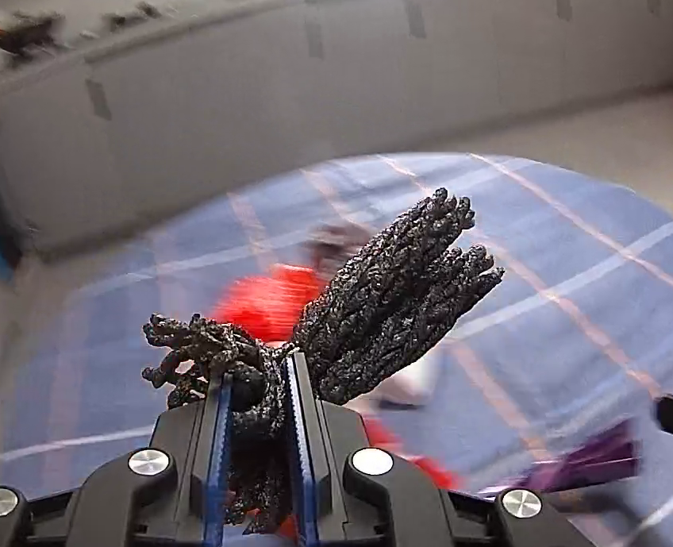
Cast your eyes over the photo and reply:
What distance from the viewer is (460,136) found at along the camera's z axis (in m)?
2.085

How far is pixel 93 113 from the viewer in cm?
152.2

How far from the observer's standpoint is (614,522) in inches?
7.50

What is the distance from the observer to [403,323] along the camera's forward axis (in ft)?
0.467

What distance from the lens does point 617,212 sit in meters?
0.404

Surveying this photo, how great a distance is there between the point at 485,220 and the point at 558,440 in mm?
238

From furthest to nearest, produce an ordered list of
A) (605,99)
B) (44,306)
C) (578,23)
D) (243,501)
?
(605,99) → (578,23) → (44,306) → (243,501)

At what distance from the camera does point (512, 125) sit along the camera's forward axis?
7.077 ft

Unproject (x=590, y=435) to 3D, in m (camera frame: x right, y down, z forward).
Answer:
(0.146, 0.091, 0.240)

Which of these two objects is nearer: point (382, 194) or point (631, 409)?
point (631, 409)

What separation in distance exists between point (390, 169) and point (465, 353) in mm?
286

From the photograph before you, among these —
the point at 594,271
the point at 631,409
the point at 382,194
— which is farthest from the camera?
the point at 382,194

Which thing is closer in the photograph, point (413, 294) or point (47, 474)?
point (413, 294)

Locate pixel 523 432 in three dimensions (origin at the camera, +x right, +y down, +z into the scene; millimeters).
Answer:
(108, 89, 253)

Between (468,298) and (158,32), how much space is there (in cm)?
168.0

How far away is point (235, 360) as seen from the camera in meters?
0.114

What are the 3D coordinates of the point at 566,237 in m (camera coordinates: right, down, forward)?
(0.202, -0.028, 0.394)

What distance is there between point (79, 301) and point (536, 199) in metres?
0.444

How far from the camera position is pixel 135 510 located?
2.54 inches

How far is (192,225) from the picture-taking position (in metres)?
0.501

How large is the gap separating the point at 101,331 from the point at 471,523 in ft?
1.204

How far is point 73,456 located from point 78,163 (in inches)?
64.16

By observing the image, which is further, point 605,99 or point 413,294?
point 605,99
